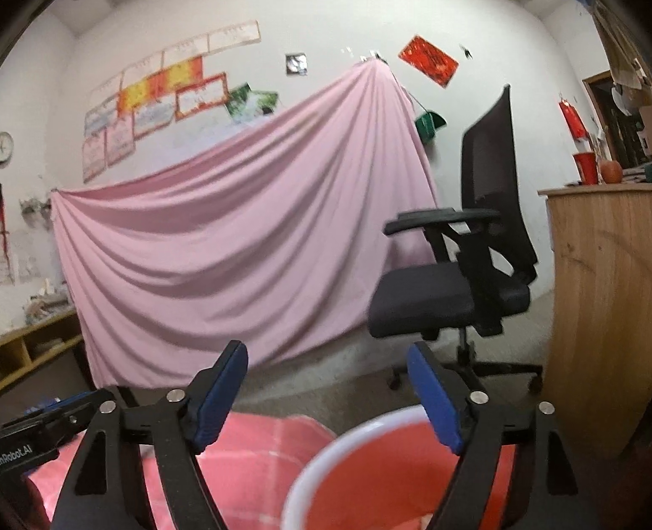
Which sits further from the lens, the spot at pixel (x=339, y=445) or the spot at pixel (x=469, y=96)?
the spot at pixel (x=469, y=96)

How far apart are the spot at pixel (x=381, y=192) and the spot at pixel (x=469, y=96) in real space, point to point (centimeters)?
92.6 centimeters

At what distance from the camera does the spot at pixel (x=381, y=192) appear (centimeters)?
101.8 centimeters

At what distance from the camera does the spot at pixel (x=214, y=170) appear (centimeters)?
93.3 centimeters

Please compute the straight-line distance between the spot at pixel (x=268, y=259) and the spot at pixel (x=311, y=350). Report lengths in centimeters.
44.2 centimeters

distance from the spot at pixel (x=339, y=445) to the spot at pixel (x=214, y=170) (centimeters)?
102.4 centimeters

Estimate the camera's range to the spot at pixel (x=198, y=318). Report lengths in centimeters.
95.5 centimeters

